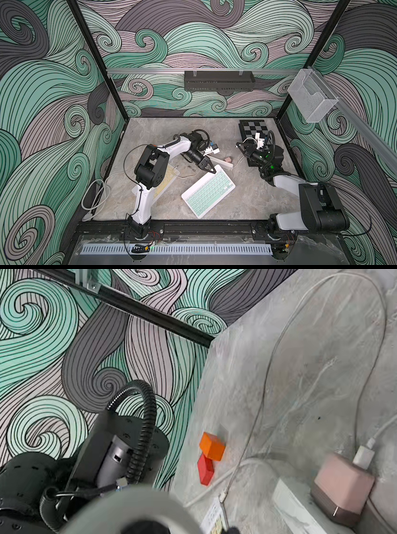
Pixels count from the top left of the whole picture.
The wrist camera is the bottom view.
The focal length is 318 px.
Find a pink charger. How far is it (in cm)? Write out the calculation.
Location: (340, 488)
Edge pixels: (329, 518), (357, 448)
Size in pixels = √((357 - 329)² + (518 - 448)²) = 75 px
Actual size ≈ 6.5 cm
Distance from the camera = focal length × actual size / size in pixels = 318 × 6.5 / 75 = 27.6 cm
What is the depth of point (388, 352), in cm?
29.5
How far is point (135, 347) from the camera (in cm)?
92.5
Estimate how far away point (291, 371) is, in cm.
43.6
